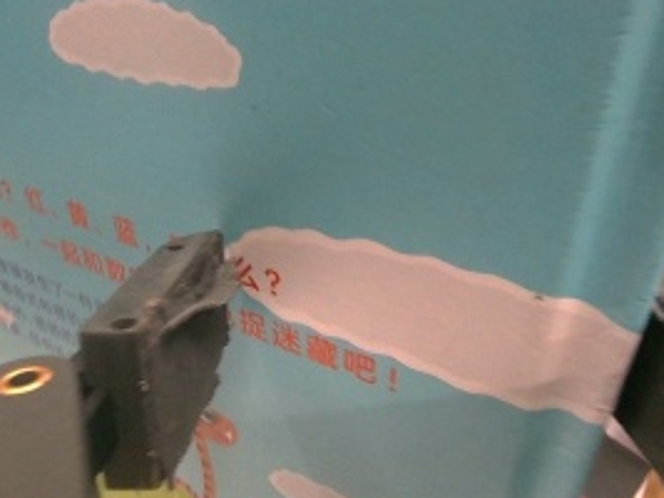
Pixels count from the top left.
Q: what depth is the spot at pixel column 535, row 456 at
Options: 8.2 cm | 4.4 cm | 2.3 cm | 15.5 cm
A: 8.2 cm
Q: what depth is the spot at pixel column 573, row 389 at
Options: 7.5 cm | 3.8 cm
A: 7.5 cm
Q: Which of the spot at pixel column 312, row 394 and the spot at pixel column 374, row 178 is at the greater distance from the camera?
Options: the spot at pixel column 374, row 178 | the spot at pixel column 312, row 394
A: the spot at pixel column 312, row 394
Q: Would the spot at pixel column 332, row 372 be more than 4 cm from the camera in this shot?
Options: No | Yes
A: Yes
